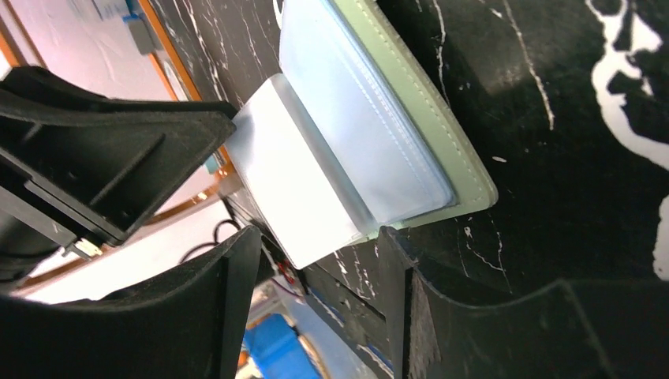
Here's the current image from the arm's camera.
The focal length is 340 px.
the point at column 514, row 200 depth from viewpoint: 10 centimeters
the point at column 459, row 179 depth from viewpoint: 10 centimeters
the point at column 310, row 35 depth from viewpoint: 13 centimeters
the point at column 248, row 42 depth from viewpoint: 22 centimeters
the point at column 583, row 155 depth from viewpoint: 8 centimeters
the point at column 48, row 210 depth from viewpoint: 16 centimeters
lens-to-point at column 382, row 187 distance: 14 centimeters
